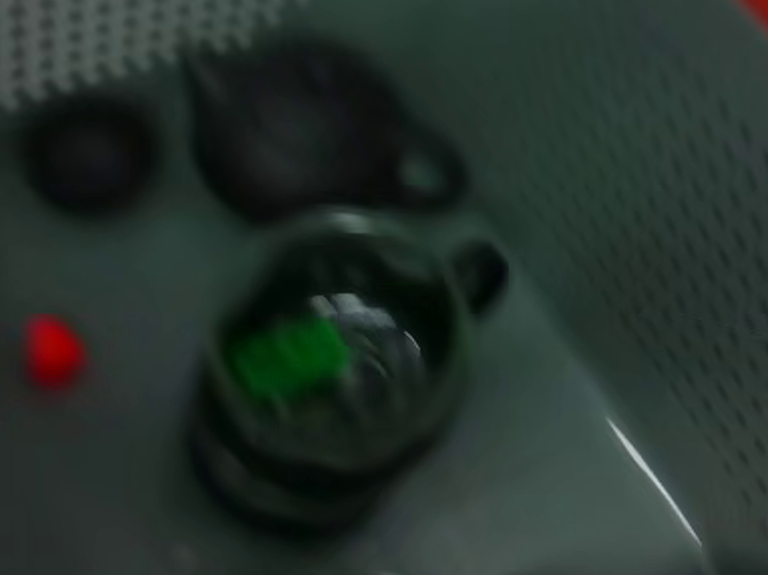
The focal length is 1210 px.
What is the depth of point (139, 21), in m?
0.427
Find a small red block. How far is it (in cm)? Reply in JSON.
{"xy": [47, 348], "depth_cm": 39.8}
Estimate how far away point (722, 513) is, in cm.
41.7
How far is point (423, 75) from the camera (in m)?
0.471
